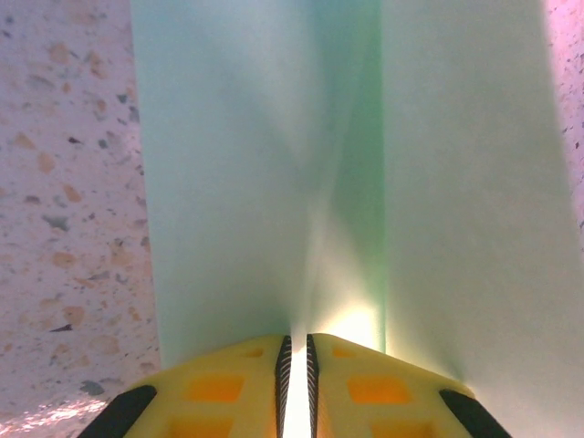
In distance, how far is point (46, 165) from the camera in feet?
0.171

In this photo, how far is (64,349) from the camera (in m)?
0.065

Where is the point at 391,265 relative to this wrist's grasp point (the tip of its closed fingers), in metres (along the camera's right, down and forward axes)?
(0.025, -0.021, 0.003)

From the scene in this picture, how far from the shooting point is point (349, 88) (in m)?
0.072

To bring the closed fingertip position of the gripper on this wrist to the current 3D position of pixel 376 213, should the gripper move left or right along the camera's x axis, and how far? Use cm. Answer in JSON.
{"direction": "right", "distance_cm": 2.0}

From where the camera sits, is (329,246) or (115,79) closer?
(115,79)

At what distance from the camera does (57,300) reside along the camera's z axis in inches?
2.38

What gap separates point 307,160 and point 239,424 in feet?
0.160

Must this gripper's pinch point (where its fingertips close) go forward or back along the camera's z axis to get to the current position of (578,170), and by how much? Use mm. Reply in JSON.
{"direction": "forward", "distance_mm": 40}

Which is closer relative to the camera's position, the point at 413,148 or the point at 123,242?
the point at 123,242

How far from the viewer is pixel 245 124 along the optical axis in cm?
6.4

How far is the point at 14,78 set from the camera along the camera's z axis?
0.047 meters

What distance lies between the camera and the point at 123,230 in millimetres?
61

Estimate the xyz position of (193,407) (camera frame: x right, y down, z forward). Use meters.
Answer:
(-0.016, 0.031, 0.058)

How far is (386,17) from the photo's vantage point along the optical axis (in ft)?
0.230

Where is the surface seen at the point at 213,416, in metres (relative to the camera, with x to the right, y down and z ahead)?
(-0.012, 0.032, 0.056)

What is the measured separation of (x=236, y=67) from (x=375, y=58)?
0.098 ft

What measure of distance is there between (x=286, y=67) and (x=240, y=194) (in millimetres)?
25

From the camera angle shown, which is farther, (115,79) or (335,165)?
(335,165)

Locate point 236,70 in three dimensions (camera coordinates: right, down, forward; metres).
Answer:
(-0.009, -0.025, 0.060)

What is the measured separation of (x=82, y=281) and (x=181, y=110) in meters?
0.034

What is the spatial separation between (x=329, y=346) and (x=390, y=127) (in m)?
0.051

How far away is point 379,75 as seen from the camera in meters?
0.074

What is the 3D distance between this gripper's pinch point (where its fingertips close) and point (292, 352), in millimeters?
2

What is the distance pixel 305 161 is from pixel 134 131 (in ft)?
0.107
